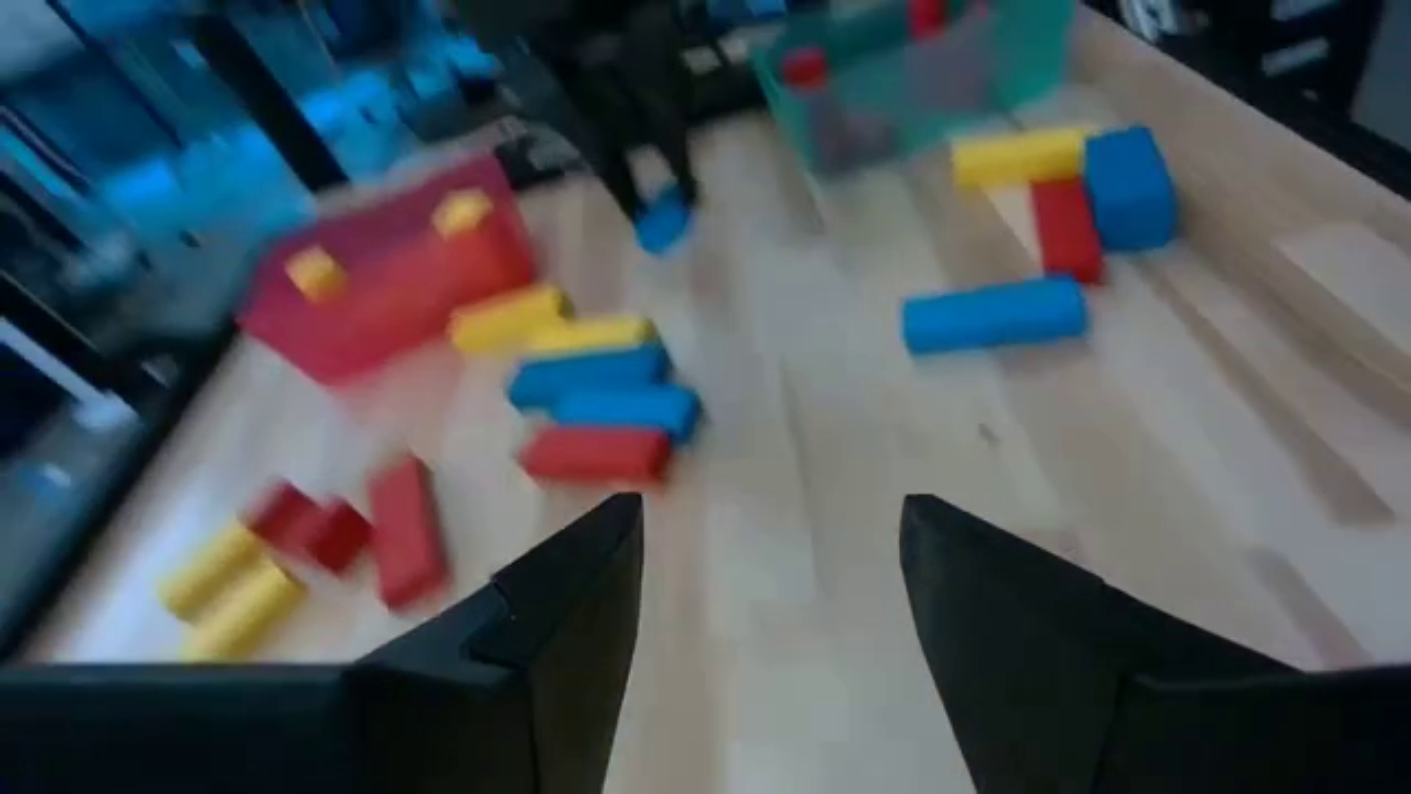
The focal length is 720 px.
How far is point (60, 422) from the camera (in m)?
2.73
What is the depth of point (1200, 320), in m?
0.29
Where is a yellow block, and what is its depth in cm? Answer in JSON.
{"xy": [223, 640], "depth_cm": 33.1}
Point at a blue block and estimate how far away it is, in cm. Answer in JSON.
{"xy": [1021, 312], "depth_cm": 30.5}
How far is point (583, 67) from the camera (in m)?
0.32
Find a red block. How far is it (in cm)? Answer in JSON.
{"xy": [1070, 243], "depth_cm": 32.4}
